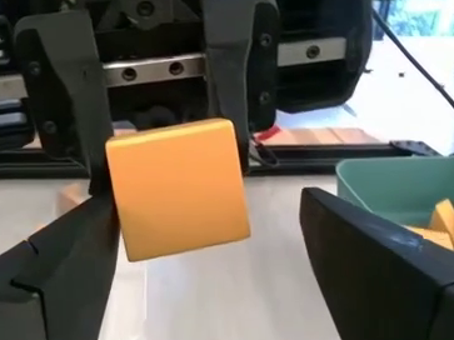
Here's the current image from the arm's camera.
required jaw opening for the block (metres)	0.030
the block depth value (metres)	0.093
